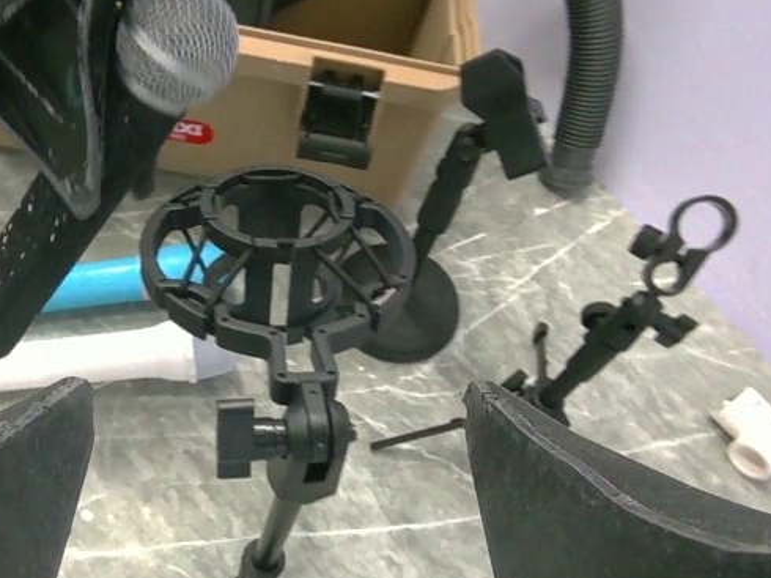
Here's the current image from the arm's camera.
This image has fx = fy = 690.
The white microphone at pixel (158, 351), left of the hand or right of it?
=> left
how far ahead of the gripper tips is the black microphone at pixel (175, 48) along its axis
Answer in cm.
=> around 17.7 cm
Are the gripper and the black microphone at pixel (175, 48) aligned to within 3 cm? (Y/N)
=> N
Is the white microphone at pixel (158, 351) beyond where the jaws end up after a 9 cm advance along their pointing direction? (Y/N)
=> Y
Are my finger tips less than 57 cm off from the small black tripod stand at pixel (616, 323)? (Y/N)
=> Y
